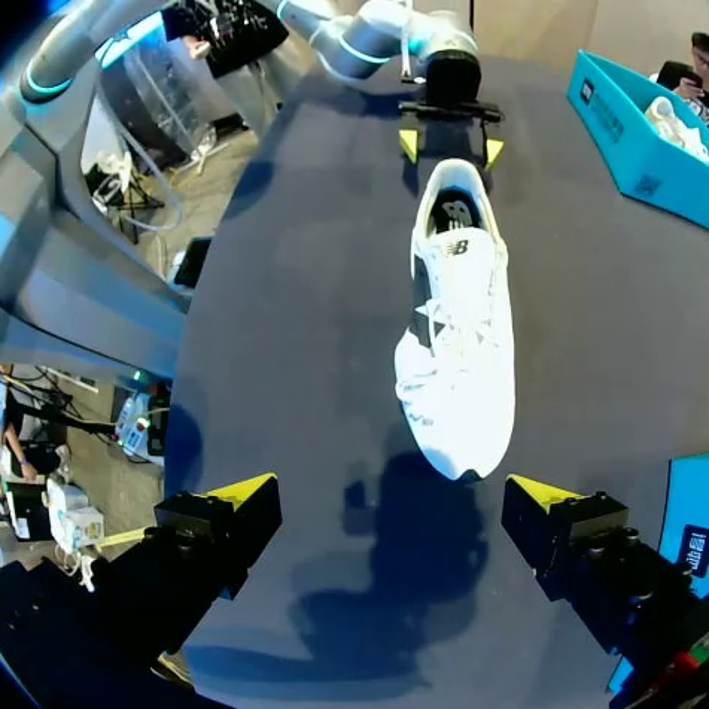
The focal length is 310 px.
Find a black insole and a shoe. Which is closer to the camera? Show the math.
Black insole: pixel (453, 209), depth ~ 31.2 cm
Shoe: pixel (456, 346), depth ~ 23.8 cm
Depths: 23.8 < 31.2
Closer: shoe
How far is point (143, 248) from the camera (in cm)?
148.1
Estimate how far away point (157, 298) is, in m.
0.56
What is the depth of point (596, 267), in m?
0.33
